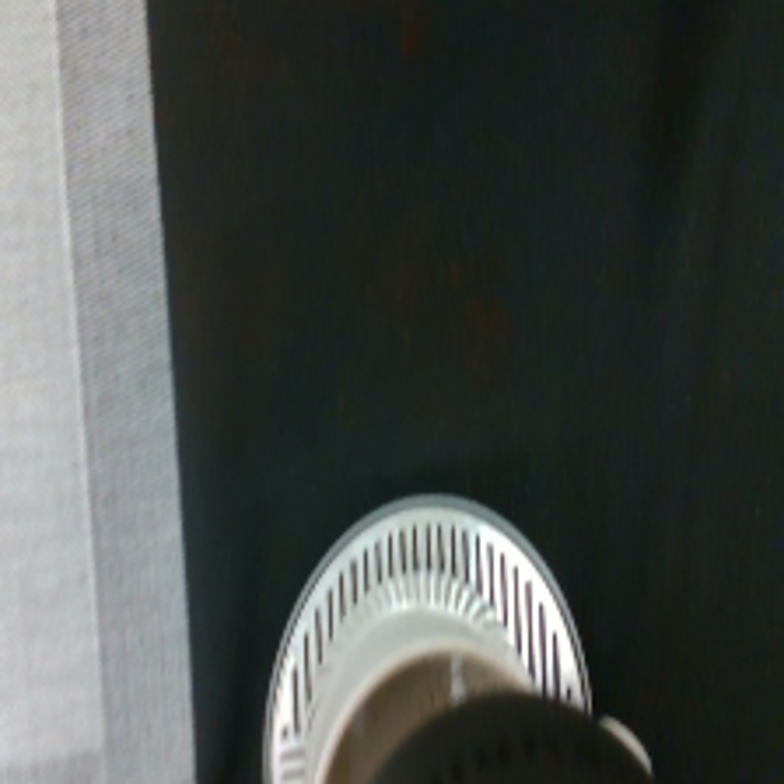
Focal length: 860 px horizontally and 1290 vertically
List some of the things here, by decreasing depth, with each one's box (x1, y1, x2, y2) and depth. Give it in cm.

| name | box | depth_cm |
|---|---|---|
| white cloth | [0, 0, 192, 784] | 40.4 |
| white slotted saucer | [262, 497, 592, 784] | 38.5 |

